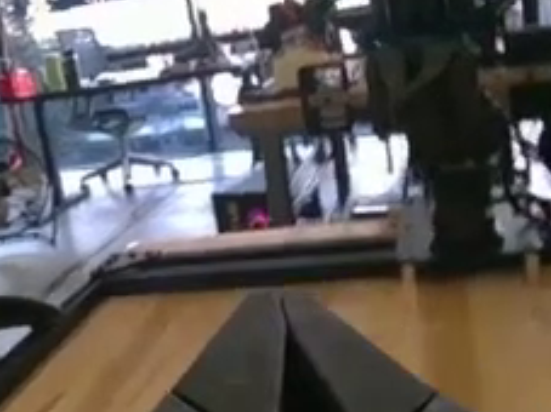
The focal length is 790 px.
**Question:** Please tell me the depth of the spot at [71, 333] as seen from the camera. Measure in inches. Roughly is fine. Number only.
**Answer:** 28

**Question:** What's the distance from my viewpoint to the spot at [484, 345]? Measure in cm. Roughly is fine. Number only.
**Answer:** 59

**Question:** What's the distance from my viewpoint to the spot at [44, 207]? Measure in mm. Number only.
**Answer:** 4280

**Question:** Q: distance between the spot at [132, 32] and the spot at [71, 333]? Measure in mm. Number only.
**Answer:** 3772

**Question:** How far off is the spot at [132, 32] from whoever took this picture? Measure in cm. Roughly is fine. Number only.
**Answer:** 429

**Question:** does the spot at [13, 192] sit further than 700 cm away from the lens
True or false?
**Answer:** False

